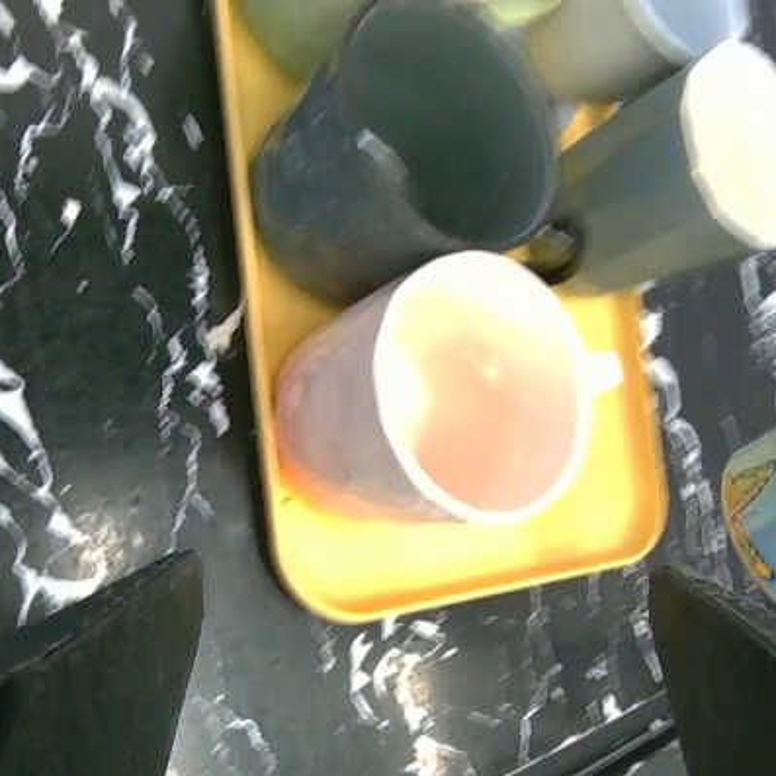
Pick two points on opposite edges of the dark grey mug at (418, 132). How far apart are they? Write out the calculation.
Actual size: about 11.2 cm
Opposite edges: (252, 189), (542, 91)
Size in the image = sqrt((542 - 252)^2 + (189 - 91)^2) = 306 px
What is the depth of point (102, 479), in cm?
25.9
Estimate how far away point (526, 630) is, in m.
0.36
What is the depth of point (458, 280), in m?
0.25
